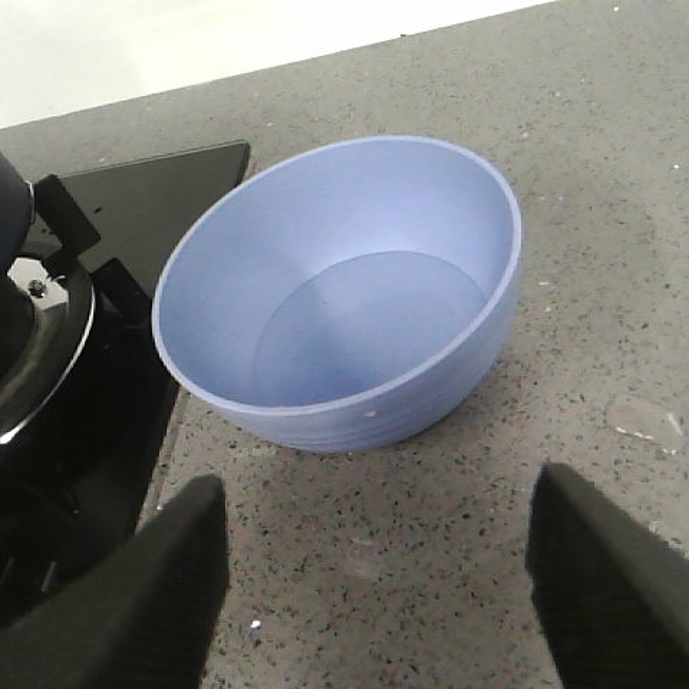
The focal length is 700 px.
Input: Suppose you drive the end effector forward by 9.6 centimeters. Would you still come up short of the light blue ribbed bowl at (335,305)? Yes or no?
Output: yes
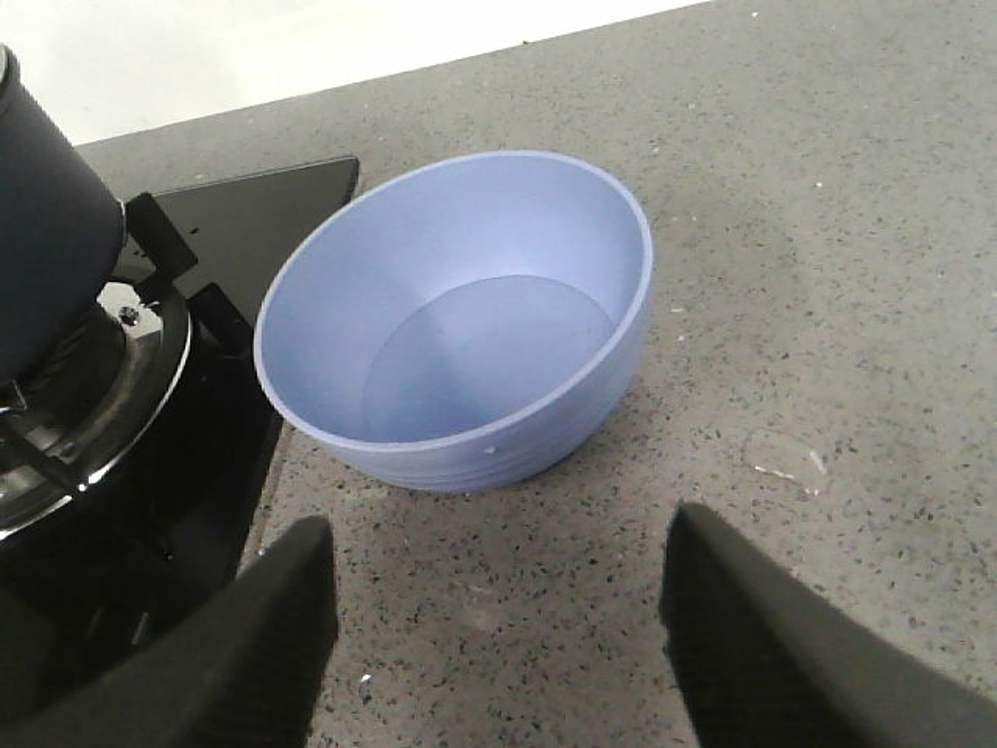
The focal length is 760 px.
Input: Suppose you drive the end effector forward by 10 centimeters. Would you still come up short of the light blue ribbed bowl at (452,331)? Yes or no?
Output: yes
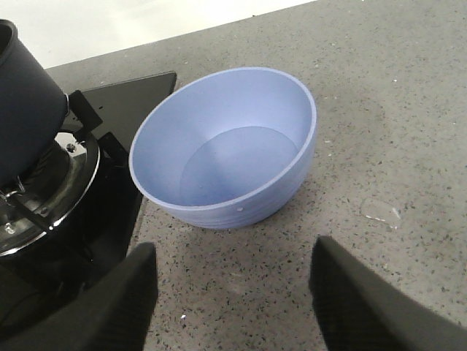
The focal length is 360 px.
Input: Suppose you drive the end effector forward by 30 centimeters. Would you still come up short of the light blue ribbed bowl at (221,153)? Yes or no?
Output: no
